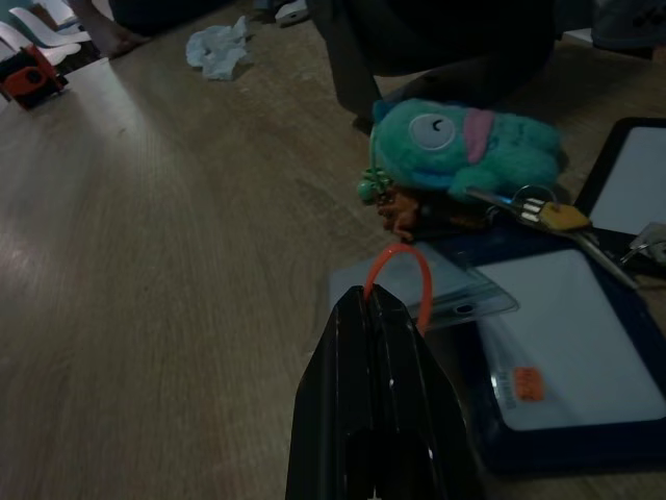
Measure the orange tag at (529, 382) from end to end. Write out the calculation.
Physical size: about 1.1 cm
Edges: (529, 367), (529, 401)
Size in pixels = 401 - 367 = 34 px
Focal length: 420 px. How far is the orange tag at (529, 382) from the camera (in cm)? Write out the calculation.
Depth = focal length * physical size / size in pixels = 420 * 1.1 / 34 = 13.6 cm
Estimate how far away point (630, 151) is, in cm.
20.4
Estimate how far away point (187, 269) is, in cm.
25.9
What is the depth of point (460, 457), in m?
0.062
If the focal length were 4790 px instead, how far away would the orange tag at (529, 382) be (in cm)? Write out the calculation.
Depth = focal length * physical size / size in pixels = 4790 * 1.1 / 34 = 155.0 cm
